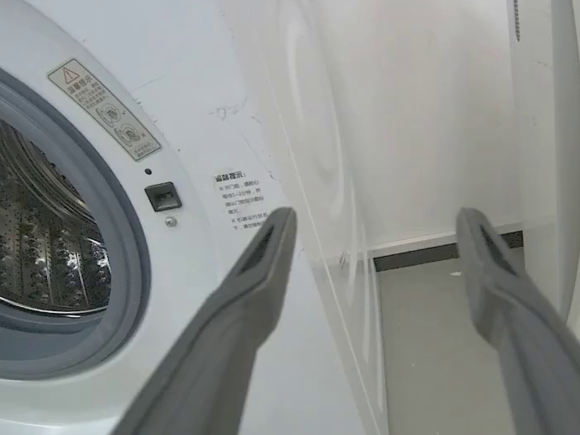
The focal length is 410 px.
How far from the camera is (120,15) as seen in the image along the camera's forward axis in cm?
26.2

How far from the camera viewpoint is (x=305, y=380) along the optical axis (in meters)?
0.394

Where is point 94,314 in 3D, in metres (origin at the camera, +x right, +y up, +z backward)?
(-0.223, -0.112, -0.523)

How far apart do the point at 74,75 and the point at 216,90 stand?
106mm

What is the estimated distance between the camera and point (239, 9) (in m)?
0.268

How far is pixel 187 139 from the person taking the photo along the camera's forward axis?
293mm

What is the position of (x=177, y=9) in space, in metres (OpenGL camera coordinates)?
(-0.067, 0.126, -0.254)

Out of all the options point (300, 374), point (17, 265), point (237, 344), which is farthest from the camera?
point (17, 265)

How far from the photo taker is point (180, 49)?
26.5 centimetres

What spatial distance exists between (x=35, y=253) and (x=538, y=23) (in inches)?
32.28

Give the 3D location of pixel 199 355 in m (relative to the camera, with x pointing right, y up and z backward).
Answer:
(-0.015, -0.024, -0.075)

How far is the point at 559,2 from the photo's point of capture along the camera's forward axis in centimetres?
36.4

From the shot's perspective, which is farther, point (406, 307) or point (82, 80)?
point (406, 307)

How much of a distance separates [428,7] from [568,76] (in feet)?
1.174

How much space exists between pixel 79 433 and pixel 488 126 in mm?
784

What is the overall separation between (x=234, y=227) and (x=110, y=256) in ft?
0.396

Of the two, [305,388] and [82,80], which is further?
[305,388]

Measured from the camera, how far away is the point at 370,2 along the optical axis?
68.7 centimetres

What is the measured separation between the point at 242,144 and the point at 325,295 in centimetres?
15.6

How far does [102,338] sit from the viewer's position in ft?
1.395

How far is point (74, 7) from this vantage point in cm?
26.5

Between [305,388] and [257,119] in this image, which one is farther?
[305,388]

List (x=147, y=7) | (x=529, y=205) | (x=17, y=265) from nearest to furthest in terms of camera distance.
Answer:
(x=147, y=7) < (x=529, y=205) < (x=17, y=265)
